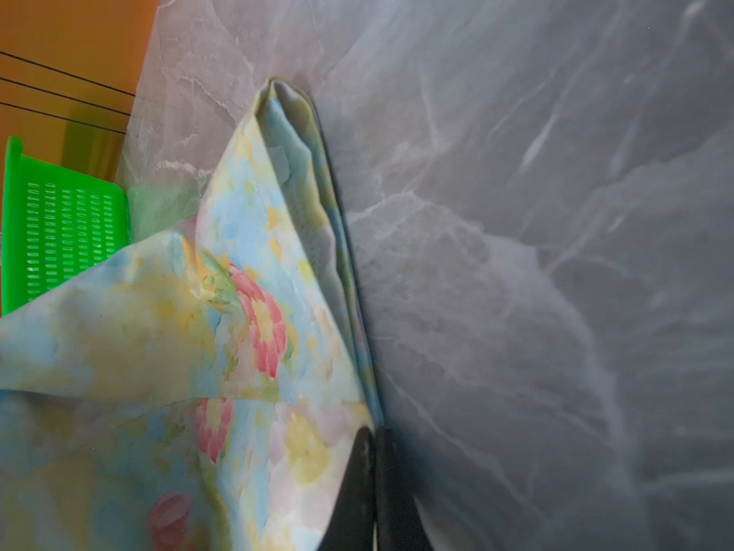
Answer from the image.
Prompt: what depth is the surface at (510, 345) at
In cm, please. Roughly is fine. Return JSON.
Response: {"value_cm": 7}

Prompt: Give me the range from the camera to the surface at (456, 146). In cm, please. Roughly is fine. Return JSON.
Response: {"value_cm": 8}

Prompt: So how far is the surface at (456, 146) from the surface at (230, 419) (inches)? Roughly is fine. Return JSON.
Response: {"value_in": 6}

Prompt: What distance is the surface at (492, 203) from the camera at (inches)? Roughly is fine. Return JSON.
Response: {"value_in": 3}

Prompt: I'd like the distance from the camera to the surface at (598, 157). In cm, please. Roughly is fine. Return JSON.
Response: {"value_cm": 6}

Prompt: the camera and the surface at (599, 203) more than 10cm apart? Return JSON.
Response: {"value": false}

